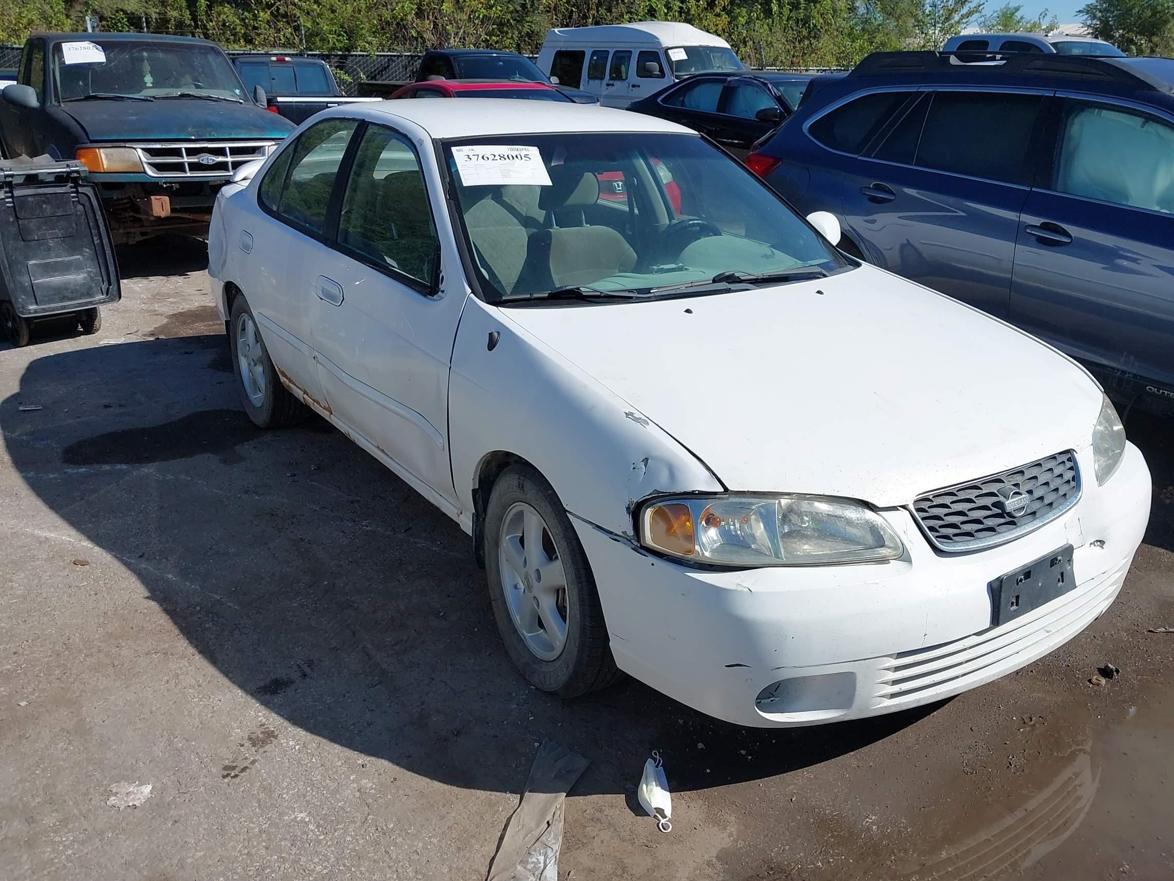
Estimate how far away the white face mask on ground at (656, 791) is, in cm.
289.6
